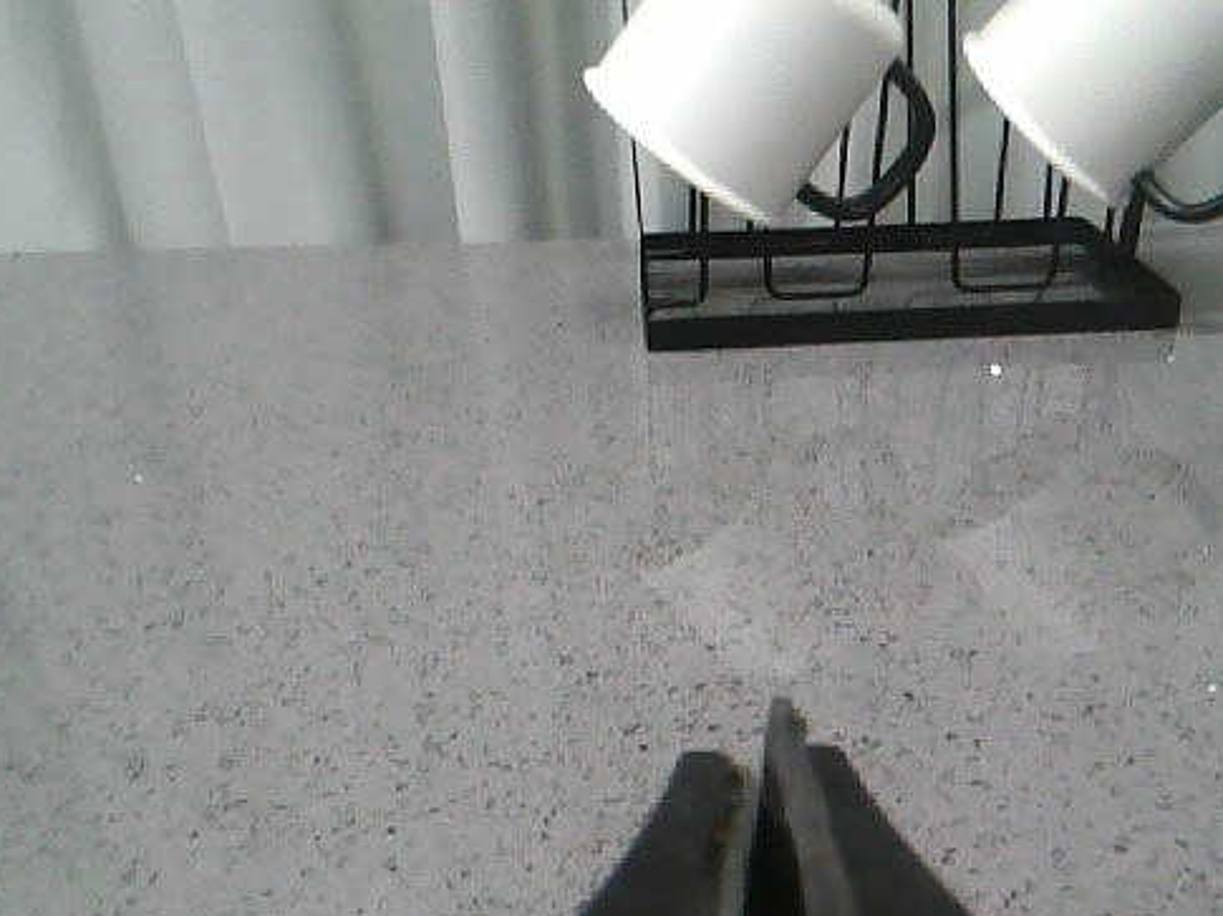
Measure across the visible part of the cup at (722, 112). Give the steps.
Real size ≈ 12.7 cm
Edges: (608, 112), (931, 112)
Size in pixels = 931 - 608 = 323 px
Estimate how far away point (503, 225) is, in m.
0.66
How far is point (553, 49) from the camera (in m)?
0.63
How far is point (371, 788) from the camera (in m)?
0.28
